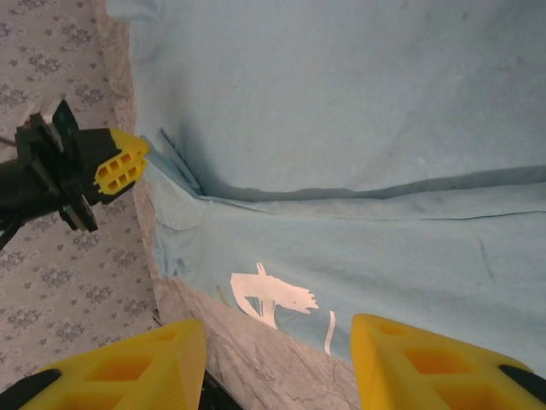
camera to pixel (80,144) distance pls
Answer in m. 0.305
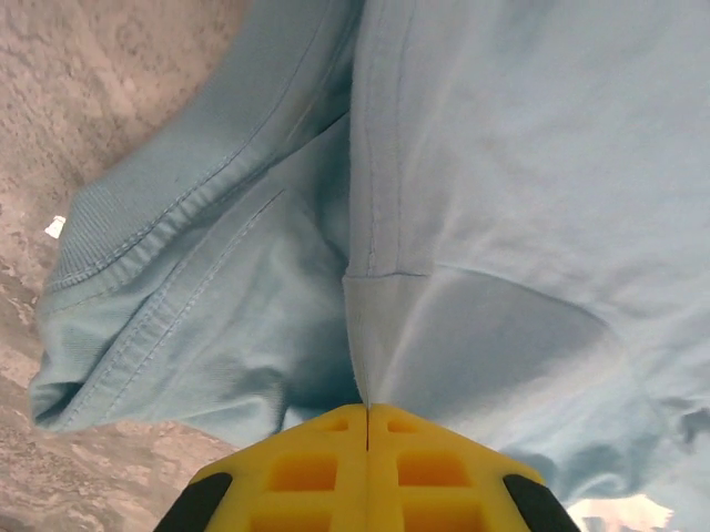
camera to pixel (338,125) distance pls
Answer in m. 0.123
